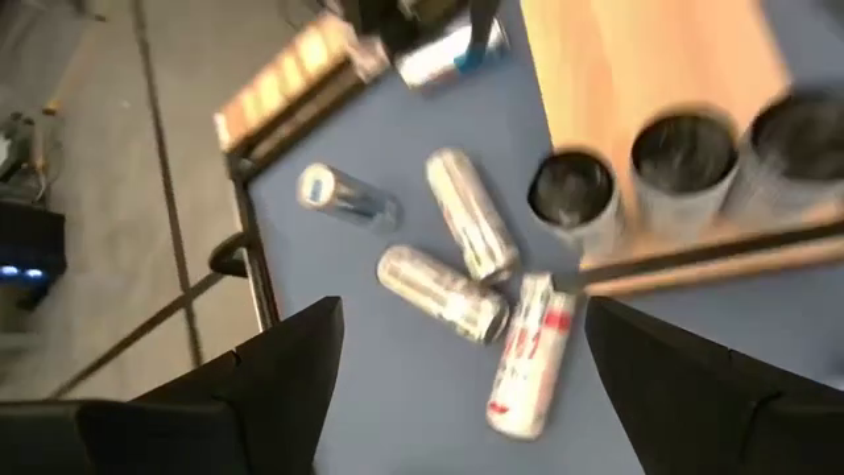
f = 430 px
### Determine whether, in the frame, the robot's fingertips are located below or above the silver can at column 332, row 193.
below

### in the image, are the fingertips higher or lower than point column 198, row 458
higher

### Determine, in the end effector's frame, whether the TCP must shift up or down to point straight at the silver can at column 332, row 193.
down

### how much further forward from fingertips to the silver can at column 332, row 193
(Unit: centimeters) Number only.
35.3

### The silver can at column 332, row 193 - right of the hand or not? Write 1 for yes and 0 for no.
0

